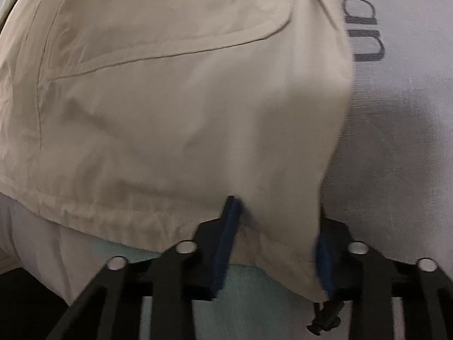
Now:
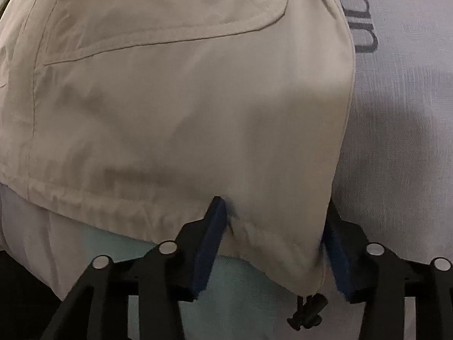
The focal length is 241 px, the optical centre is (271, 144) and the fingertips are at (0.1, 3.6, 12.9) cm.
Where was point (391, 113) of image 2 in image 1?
[398, 120]
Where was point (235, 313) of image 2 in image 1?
[249, 321]
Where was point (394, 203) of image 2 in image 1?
[401, 209]
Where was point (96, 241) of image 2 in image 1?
[109, 253]
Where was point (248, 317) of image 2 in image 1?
[261, 325]
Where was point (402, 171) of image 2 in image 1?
[409, 178]
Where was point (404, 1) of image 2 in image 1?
[408, 5]
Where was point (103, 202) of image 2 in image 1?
[116, 215]
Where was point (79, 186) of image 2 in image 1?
[91, 200]
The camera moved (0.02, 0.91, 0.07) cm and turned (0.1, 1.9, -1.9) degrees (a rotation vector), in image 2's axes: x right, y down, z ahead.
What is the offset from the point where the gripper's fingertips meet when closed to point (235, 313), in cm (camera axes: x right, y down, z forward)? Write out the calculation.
Same point in image 1: (249, 321)
Lens distortion: too large to triangulate
Depth by eye: about 14.3 cm
Right of the camera: about -2.6 cm
Down from the camera: about 12.4 cm
From the fingertips = (right, down, depth) - fingertips = (-2.6, 12.4, 14.3) - (0.1, 3.6, 12.9) = (-2.7, 8.8, 1.4) cm
Between the fingers? no
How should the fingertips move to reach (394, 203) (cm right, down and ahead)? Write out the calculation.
Same point in image 1: (401, 209)
Lens distortion: too large to triangulate
Depth by eye: about 13.6 cm
Right of the camera: about 7.9 cm
Down from the camera: about 3.8 cm
From the fingertips = (right, down, depth) - fingertips = (7.9, 3.8, 13.6) - (0.1, 3.6, 12.9) = (7.8, 0.2, 0.7) cm
Between the fingers? no
